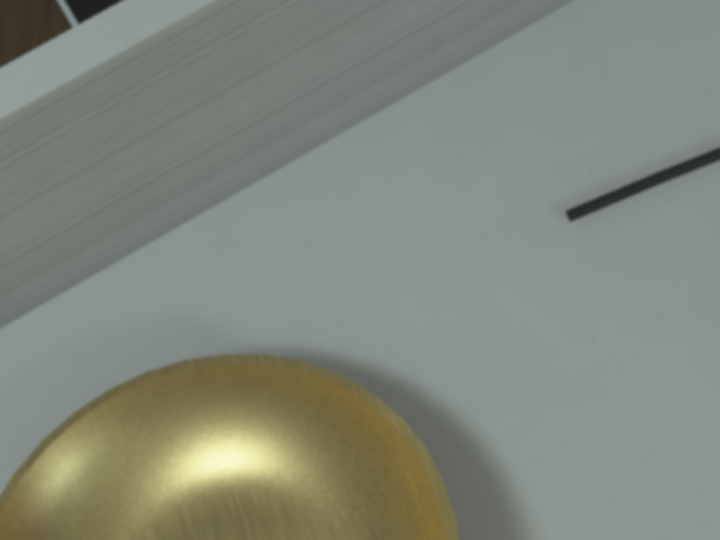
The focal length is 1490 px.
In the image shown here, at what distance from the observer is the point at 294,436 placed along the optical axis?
1.435 feet

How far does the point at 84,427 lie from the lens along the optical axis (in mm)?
436

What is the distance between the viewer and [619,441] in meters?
0.44

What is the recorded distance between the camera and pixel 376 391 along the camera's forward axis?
450 millimetres

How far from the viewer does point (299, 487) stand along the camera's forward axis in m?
0.44

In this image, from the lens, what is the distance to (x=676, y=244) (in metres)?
0.46

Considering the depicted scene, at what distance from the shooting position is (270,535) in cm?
43.1

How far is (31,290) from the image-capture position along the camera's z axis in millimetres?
451

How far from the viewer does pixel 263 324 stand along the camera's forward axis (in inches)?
18.05
